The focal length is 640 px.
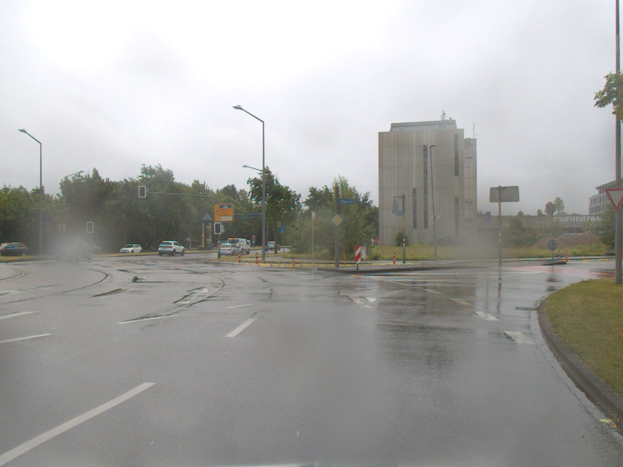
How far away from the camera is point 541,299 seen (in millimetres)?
15160

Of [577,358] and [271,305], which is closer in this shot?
[577,358]

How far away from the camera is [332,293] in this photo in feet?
101

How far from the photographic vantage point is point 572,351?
26.0 ft

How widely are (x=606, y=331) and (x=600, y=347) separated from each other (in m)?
1.70

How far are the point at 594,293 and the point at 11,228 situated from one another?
7610 centimetres

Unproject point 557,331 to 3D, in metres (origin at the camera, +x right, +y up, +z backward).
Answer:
(3.69, -1.40, -9.59)

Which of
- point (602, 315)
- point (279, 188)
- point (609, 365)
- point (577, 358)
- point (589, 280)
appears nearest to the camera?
point (609, 365)

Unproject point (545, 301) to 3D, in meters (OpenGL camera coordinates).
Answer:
(5.15, -1.44, -14.09)

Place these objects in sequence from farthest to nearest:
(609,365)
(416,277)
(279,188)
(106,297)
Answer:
1. (279,188)
2. (416,277)
3. (106,297)
4. (609,365)

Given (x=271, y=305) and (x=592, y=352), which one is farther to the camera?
(x=271, y=305)

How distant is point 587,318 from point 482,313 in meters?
2.00

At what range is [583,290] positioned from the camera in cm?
1711

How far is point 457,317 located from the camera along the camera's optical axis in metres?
11.7

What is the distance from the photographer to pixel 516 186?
115 ft

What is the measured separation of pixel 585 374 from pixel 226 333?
492 centimetres

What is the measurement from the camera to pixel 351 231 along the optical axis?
50.6 metres

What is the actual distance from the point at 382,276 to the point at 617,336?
16333 millimetres

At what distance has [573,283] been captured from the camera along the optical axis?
1978cm

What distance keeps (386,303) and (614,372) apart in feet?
70.3

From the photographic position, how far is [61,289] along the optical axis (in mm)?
16521

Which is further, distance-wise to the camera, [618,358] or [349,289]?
[349,289]

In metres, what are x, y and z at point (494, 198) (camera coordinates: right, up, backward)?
(10.30, 1.88, -35.99)
